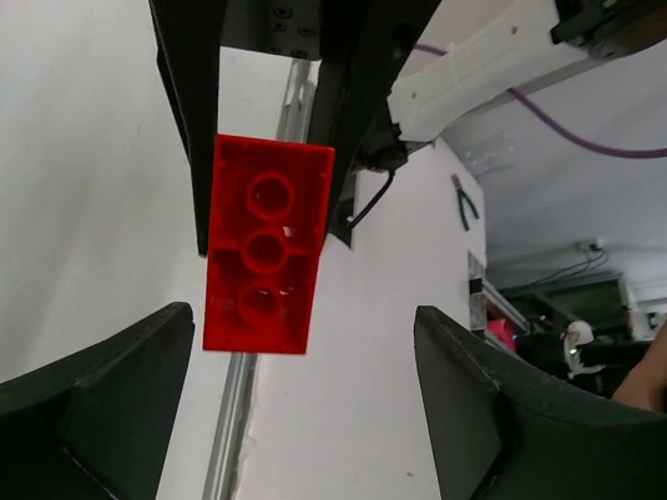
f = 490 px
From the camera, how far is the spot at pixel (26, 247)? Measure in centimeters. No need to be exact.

34 cm.

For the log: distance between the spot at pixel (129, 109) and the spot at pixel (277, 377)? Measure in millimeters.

294 mm.

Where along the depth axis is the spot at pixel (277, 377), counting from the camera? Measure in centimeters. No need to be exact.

50 cm.

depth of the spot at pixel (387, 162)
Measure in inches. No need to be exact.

22 in.

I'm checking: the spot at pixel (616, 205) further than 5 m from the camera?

Nope.

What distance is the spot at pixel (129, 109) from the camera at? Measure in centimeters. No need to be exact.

44 cm.

